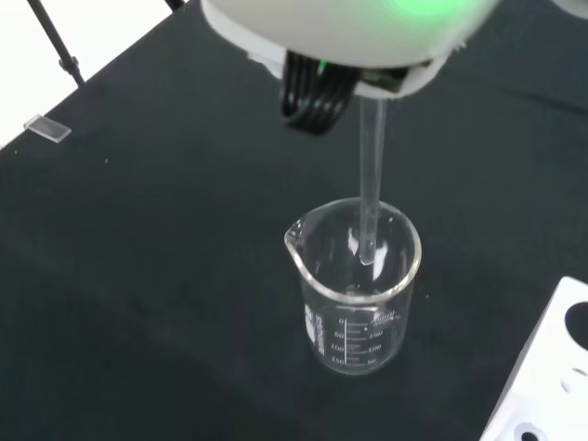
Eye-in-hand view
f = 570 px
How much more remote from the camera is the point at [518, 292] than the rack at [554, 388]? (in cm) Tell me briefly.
Estimated 13.3 cm.
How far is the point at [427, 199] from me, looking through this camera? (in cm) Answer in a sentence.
It's roughly 45.4 cm from the lens.
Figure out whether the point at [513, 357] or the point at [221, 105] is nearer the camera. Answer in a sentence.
It looks like the point at [513, 357] is nearer.
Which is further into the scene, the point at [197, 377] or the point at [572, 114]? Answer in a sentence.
The point at [572, 114], it's more distant.
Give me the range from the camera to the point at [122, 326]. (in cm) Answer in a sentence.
I'd say 40.2 cm.
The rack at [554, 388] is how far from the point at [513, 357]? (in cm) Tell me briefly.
roughly 10.7 cm
